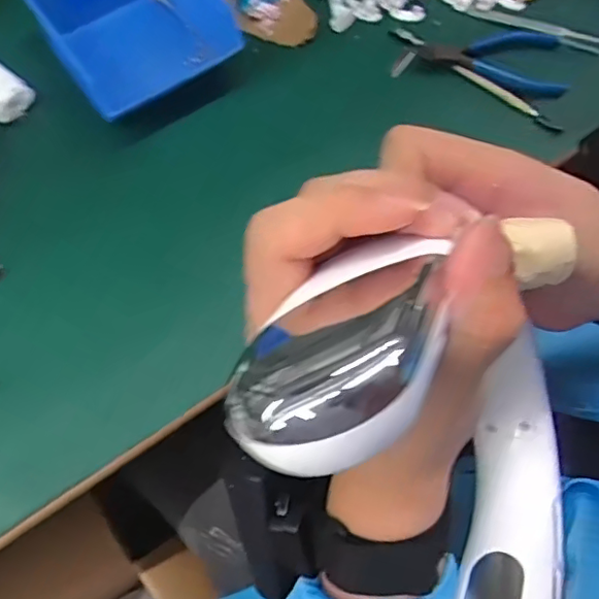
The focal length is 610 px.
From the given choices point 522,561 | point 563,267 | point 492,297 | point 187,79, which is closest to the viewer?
point 492,297

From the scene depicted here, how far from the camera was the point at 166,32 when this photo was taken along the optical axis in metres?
0.470

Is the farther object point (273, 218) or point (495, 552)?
point (495, 552)

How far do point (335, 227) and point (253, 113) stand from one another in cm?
32.7

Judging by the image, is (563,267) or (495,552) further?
(495,552)

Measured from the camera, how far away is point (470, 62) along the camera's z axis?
0.464 meters

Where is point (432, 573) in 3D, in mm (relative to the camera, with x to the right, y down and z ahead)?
(52, 107, 236)

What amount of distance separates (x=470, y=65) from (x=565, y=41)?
82 millimetres

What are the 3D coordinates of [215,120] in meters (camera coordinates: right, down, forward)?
(-0.067, -0.143, 0.486)

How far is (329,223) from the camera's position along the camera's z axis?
0.607ft

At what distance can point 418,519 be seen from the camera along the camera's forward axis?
0.233 m

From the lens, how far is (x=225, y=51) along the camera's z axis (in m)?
0.437

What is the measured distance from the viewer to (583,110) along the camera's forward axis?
1.565ft

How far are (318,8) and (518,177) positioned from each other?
0.935ft

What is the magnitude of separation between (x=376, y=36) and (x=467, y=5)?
76 mm

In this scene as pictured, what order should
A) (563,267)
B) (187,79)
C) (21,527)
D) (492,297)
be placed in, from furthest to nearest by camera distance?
(187,79)
(21,527)
(563,267)
(492,297)

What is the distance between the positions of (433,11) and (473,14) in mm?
32

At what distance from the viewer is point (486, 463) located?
0.304 meters

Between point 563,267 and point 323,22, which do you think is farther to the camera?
point 323,22

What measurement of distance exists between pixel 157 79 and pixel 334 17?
5.60 inches

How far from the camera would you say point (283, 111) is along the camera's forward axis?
0.483 m

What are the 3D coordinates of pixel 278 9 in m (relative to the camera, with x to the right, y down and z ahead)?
(-0.016, -0.220, 0.468)

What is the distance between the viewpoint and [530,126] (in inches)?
18.52
